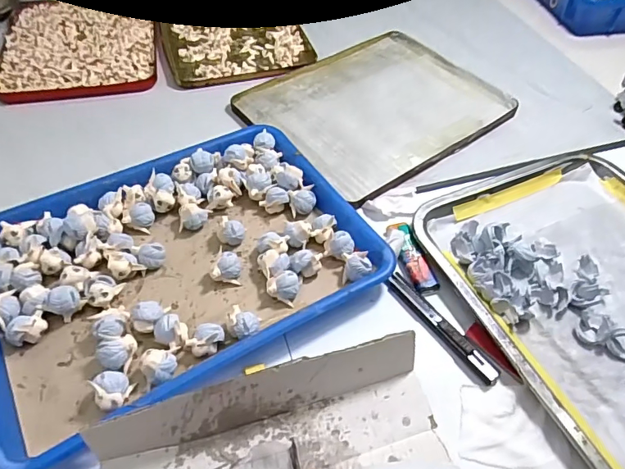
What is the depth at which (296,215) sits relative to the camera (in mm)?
464

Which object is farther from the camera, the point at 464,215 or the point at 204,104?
the point at 204,104

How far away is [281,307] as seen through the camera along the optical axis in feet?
1.324

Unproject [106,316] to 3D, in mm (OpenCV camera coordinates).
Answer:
(-160, 64, 367)

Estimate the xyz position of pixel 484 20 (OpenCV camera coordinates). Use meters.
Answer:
(0.272, -0.338, 0.729)

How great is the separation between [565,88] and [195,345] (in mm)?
568

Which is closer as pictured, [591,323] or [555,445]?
[555,445]

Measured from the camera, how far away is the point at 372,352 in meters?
0.342

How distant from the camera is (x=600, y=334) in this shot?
384 mm

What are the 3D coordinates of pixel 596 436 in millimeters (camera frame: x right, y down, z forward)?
(209, 149, 338)

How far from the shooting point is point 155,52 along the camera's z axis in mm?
639

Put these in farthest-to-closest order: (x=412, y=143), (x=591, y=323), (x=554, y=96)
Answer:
1. (x=554, y=96)
2. (x=412, y=143)
3. (x=591, y=323)

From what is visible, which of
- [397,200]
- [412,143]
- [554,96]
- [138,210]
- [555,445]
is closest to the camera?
[555,445]

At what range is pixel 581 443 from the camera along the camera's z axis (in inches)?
12.72

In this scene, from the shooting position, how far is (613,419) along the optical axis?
13.74 inches

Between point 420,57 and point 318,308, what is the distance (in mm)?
444

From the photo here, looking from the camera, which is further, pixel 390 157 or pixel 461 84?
pixel 461 84

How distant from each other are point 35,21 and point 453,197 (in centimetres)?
62.1

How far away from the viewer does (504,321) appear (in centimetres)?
39.7

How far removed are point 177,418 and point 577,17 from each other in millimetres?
772

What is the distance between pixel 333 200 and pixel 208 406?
223 mm

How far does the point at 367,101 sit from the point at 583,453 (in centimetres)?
43.7

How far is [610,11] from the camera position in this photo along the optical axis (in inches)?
26.43
